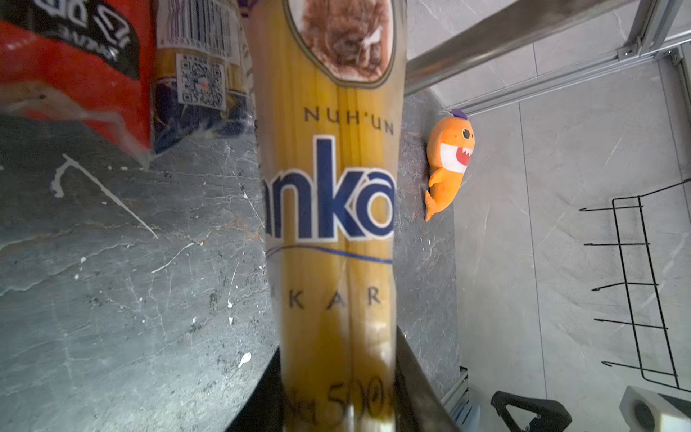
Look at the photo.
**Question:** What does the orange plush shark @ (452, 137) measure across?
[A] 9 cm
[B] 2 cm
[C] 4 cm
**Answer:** [A] 9 cm

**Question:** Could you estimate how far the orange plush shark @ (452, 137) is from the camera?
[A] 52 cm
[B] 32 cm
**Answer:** [A] 52 cm

